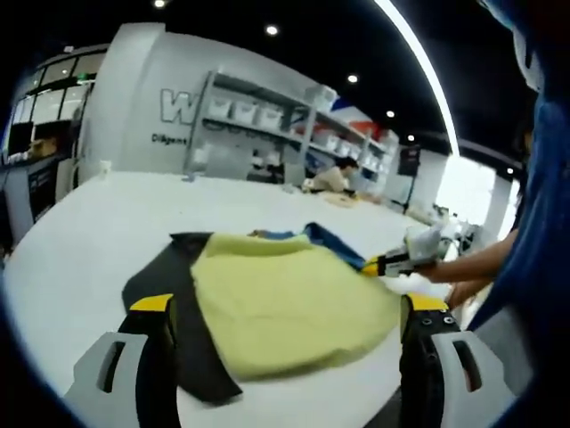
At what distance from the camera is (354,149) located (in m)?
3.382

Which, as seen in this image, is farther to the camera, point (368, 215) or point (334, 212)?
point (368, 215)

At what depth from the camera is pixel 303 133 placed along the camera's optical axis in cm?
314.1

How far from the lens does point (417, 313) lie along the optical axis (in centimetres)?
7.3

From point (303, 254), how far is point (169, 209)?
406 mm

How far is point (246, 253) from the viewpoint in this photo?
0.380 m

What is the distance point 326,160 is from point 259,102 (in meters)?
1.829

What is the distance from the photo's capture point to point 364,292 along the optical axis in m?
0.343

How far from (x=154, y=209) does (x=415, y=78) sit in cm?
402.8

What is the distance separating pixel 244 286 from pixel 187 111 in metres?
2.719

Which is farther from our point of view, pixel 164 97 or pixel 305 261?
pixel 164 97

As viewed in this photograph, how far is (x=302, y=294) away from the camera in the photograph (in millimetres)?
302

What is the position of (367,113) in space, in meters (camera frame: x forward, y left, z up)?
(4.224, -2.080, 2.646)

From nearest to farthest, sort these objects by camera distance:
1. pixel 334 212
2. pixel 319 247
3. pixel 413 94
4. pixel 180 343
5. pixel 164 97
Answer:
pixel 180 343, pixel 319 247, pixel 334 212, pixel 164 97, pixel 413 94

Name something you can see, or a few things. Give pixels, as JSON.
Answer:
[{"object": "blue sleeve", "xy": [535, 240]}]

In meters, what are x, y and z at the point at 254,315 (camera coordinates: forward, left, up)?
(0.232, 0.048, -0.140)

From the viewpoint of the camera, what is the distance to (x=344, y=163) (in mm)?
2078

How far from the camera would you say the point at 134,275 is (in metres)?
0.214
